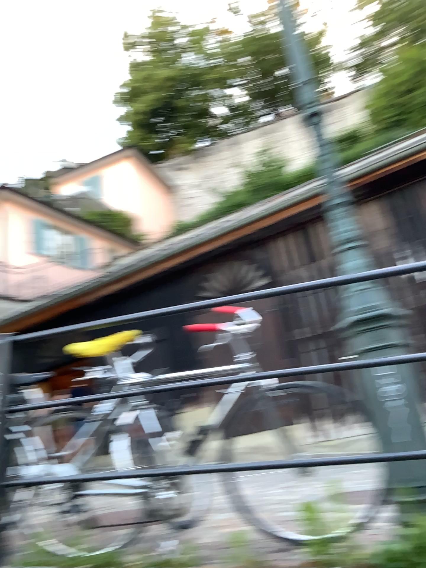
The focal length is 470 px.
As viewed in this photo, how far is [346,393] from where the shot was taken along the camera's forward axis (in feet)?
6.07

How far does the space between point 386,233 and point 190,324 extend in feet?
2.83

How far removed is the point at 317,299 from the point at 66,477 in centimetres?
136

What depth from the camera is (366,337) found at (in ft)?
6.07

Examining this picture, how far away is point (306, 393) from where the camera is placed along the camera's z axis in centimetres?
190

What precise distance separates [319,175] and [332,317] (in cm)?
71

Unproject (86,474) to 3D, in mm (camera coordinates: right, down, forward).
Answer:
(-543, 852, 2047)

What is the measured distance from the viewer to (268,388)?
1.89 meters

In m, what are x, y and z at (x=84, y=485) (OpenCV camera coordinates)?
(-0.57, 0.93, 2.11)

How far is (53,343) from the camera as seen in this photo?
2.08m

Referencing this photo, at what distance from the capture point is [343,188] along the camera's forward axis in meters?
2.10

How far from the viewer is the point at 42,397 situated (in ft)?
6.55

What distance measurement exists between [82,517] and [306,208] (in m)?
2.27

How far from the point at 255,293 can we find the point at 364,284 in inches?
17.2

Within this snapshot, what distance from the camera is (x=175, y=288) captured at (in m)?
2.09

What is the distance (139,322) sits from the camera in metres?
1.94

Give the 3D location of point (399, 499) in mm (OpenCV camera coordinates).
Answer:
(659, 778, 1663)
